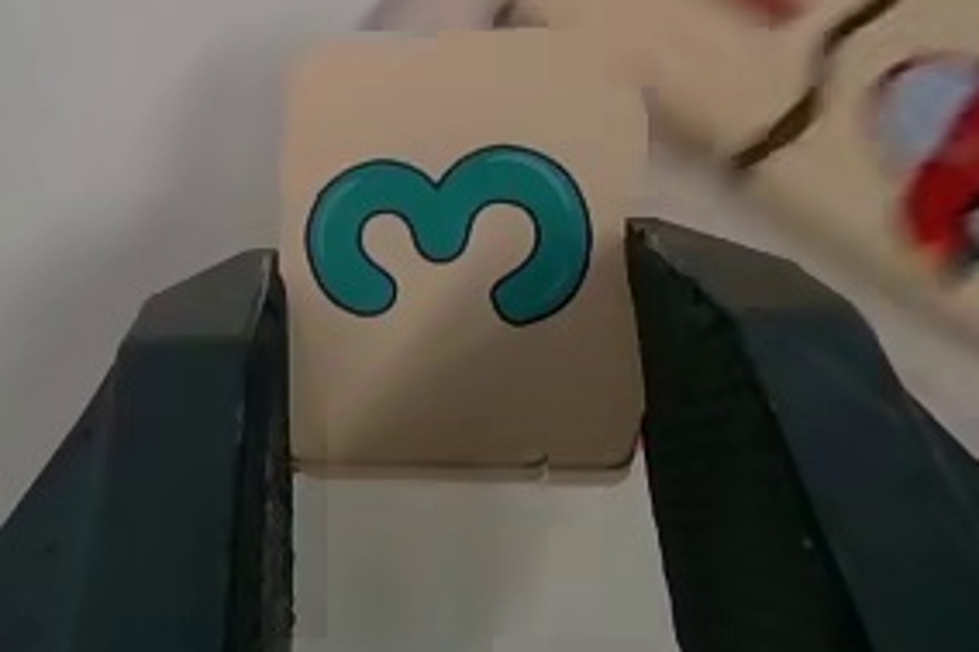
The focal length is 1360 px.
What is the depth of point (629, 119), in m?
0.101
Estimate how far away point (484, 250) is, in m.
0.097
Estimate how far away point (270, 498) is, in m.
0.072
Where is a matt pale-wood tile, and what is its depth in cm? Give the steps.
Pixel: (467, 305)
Edge pixels: (463, 32), (463, 474)
Size in the image = 474 - 32 = 442 px
Actual size ≈ 3.3 cm
Distance = focal length * actual size / size in the image = 1360 * 3.3 / 442 = 10.2 cm
